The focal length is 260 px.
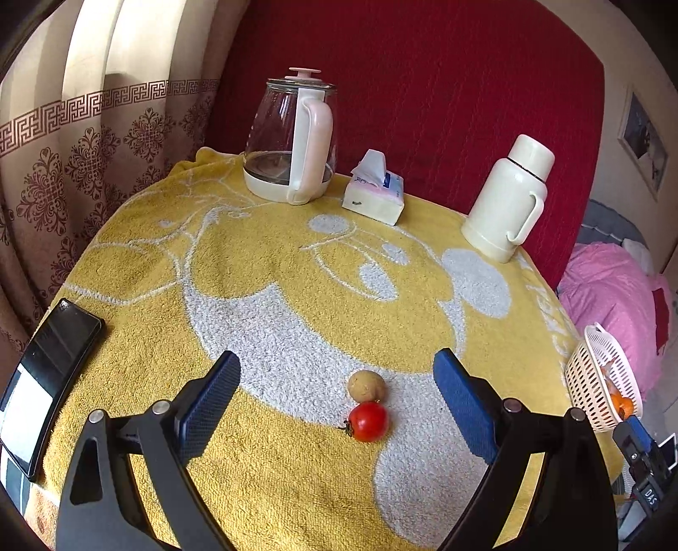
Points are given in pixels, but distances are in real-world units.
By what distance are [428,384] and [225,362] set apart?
17.8cm

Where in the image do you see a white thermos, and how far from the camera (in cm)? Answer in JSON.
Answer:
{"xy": [508, 199], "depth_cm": 36.9}

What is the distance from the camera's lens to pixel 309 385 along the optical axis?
0.184m

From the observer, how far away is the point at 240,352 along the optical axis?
18.8cm

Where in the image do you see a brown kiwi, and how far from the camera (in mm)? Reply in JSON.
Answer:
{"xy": [366, 384], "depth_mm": 172}

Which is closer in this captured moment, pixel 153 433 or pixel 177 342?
pixel 153 433

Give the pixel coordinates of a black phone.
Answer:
[47, 381]

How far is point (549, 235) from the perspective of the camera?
0.897 m

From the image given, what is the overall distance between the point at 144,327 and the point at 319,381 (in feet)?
0.496

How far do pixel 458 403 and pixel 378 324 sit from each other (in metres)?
0.163

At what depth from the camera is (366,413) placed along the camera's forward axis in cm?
15.4

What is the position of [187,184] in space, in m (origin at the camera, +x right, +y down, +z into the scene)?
(-0.227, -0.145, 0.331)

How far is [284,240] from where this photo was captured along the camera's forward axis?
296mm

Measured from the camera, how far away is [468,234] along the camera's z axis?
0.456 m

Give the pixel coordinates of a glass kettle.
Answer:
[293, 140]

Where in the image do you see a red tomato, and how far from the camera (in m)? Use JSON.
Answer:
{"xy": [368, 421], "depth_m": 0.151}

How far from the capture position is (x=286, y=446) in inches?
5.69

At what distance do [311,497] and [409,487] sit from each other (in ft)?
0.230

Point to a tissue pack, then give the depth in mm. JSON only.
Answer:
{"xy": [374, 196], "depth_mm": 382}

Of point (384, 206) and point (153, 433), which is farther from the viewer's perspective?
point (384, 206)

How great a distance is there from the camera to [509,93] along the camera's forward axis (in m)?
0.666

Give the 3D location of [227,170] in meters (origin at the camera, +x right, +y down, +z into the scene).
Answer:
(-0.184, -0.186, 0.388)

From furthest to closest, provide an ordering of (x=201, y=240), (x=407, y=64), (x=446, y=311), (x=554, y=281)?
(x=554, y=281) > (x=407, y=64) > (x=446, y=311) > (x=201, y=240)
